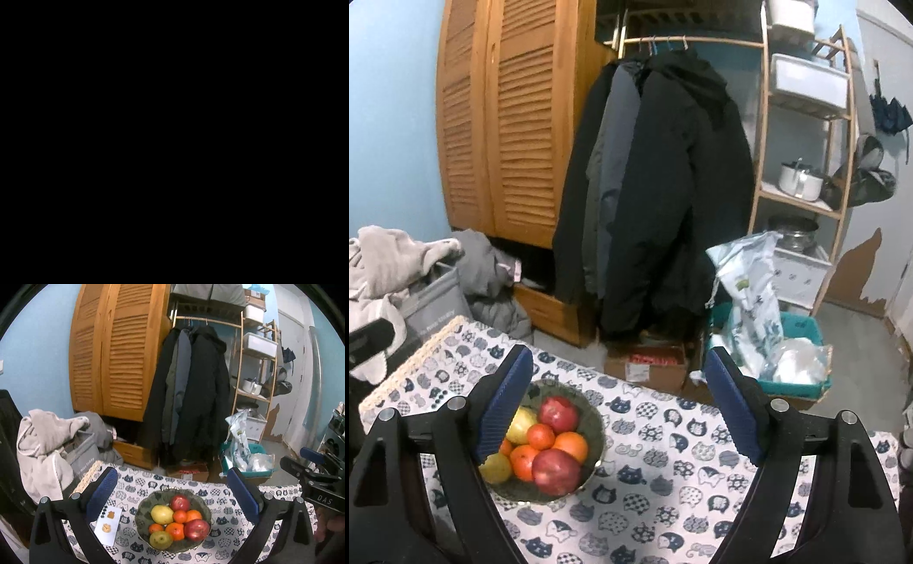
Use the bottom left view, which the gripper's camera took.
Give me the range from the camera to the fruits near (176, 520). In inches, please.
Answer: Depth: 13.0 in.
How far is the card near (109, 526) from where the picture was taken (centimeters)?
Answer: The card near (109, 526) sits about 31.0 cm away.
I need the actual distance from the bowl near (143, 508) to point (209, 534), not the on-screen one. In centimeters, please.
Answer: Somewhere around 25.0 cm.
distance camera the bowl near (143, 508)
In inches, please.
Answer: 16.2 in, roughly.
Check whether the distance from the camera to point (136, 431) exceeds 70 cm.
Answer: Yep.
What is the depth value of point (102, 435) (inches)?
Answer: The depth is 30.1 in.
